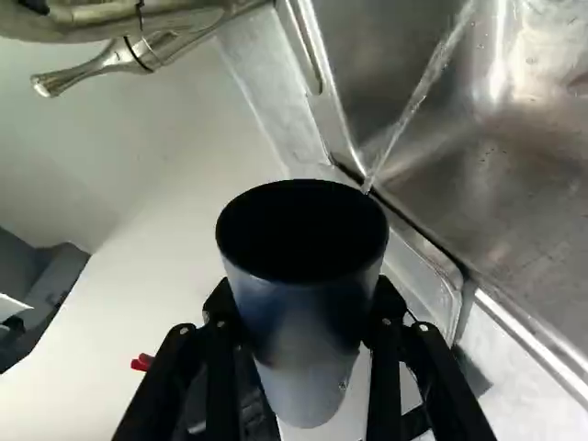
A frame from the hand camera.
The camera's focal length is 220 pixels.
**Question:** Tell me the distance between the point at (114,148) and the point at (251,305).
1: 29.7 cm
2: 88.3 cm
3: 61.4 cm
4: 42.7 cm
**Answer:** 4

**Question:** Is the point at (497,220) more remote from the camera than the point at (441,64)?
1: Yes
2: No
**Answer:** 2

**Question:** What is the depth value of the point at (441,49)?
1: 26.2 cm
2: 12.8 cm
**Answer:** 1

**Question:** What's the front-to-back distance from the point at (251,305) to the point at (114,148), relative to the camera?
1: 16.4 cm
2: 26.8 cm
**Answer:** 2

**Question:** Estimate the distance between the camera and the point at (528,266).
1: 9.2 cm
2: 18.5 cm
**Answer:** 2

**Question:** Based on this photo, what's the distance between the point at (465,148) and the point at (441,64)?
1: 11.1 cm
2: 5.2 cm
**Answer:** 1

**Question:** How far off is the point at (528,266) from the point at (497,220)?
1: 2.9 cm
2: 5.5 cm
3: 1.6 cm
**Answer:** 2

